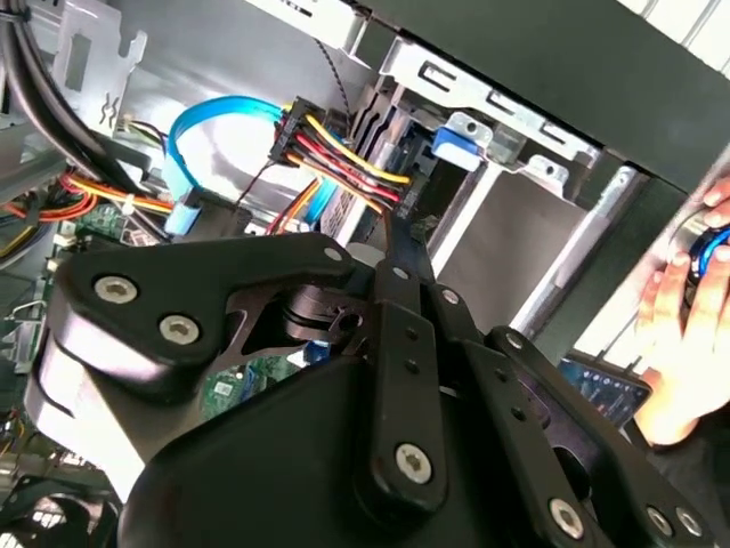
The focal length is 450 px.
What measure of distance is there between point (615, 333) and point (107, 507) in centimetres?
45.6

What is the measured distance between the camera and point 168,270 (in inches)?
3.16

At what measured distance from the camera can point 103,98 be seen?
229mm

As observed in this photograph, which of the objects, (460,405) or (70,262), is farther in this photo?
(460,405)

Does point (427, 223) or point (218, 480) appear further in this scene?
point (427, 223)

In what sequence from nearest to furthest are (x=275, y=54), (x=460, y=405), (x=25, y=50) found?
(x=460, y=405) → (x=25, y=50) → (x=275, y=54)

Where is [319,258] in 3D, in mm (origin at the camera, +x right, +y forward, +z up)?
(-11, 111, 3)

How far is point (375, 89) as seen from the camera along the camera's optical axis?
0.247m

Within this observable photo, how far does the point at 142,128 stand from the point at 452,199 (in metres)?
0.188

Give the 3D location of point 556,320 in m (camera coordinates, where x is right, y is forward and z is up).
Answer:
(0.077, 0.180, -0.020)

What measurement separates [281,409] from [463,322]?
0.197 feet

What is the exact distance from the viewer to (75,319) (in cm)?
6.4

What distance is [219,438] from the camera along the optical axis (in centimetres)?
6.2

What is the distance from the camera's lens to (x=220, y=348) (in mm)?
73

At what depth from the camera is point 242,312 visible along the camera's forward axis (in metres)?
0.095

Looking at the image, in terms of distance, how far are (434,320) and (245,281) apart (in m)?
0.051

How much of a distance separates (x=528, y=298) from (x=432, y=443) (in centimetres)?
12.8

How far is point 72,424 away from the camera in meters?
0.073

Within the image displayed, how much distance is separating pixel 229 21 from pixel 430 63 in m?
0.190

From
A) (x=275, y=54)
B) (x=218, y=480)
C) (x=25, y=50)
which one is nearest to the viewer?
(x=218, y=480)

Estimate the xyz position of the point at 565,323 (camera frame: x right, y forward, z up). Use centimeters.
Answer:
(8.1, 18.2, -2.1)

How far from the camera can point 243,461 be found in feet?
0.199

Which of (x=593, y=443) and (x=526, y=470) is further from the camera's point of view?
(x=593, y=443)
